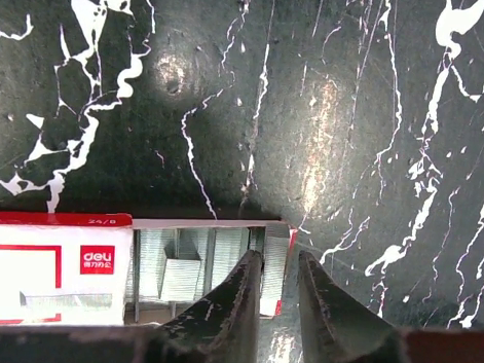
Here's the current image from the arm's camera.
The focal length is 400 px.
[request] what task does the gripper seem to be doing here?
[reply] It seems to be handling the open end of a staple box, either sliding the tray or moving a strip of staples.
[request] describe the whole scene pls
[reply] The view looks down on a black surface with white marble-like veins and a soft patch of reflected light. At the lower left is a red-and-white deli box with its tray slid out, showing silvery strips of staples. Two dark gripper fingers come in from the bottom edge near the tray's open end.
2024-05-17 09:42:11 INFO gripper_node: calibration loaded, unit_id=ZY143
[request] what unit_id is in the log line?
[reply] ZY143
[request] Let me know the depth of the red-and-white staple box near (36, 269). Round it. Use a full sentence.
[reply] The picture puts the red-and-white staple box near (36, 269) at a depth of 12 cm.
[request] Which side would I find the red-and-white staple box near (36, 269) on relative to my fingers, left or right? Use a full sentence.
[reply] Horizontally, the red-and-white staple box near (36, 269) is offset from the gripper to the left.
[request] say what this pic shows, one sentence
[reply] A dark gripper is at the end of a partly open red-and-white deli box with silvery staple strips in its tray, on a black marble-patterned surface.
